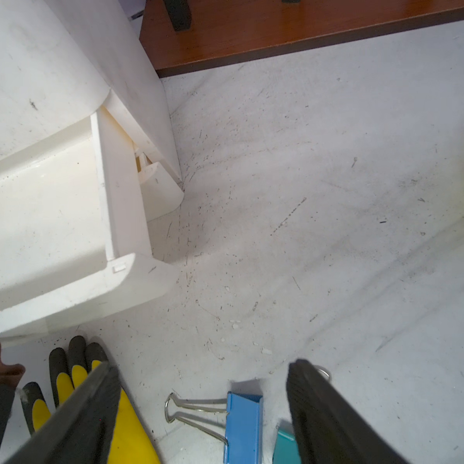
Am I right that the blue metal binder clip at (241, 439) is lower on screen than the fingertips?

Yes.

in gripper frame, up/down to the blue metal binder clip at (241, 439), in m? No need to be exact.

down 0.16

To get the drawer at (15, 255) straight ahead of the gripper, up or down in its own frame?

down

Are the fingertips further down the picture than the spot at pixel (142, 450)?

No.

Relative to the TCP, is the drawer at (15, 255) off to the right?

No.

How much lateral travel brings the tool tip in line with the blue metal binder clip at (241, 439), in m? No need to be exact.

right 0.04

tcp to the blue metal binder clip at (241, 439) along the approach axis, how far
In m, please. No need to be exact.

0.06

